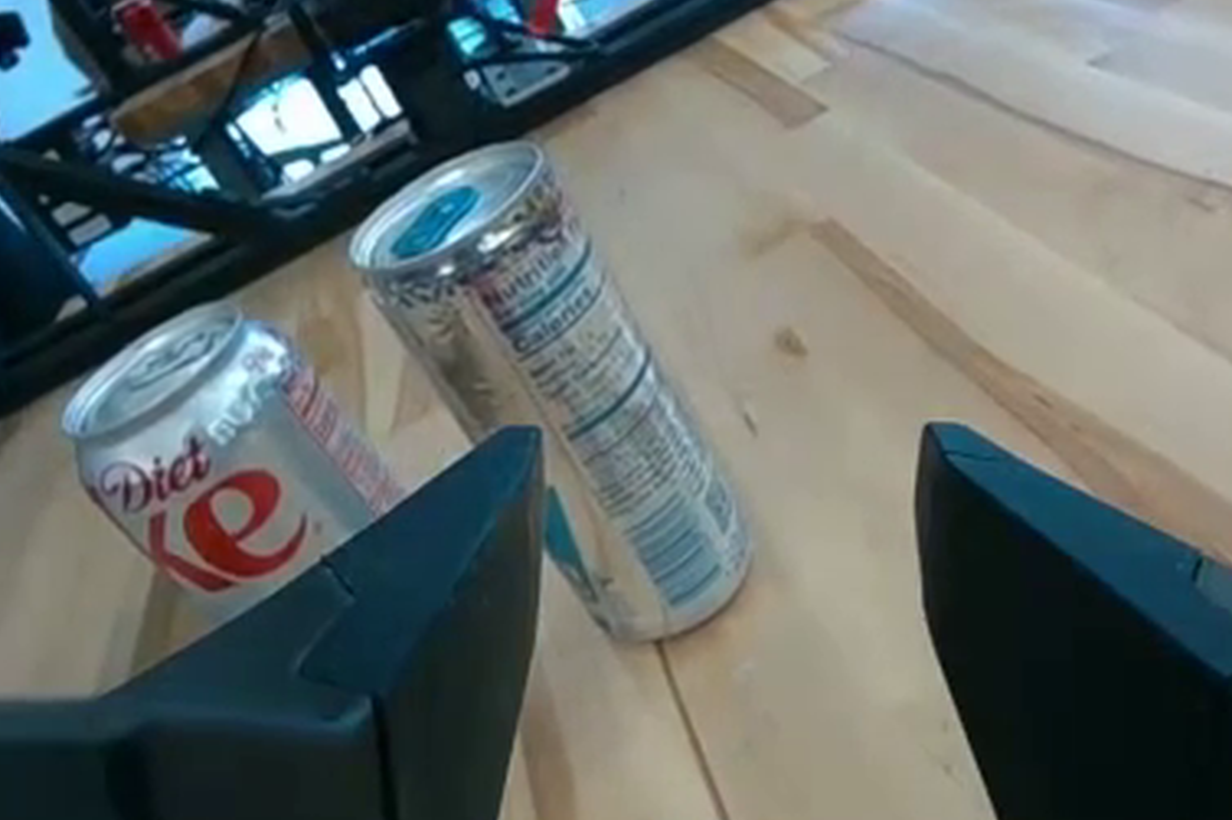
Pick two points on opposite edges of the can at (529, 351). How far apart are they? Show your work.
Actual size ≈ 14.2 cm
Edges: (428, 173), (686, 628)
Apparent size = √((686 - 428)² + (628 - 173)²) = 523 px
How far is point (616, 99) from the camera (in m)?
0.690
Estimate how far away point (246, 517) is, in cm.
27.7
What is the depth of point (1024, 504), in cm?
8.5
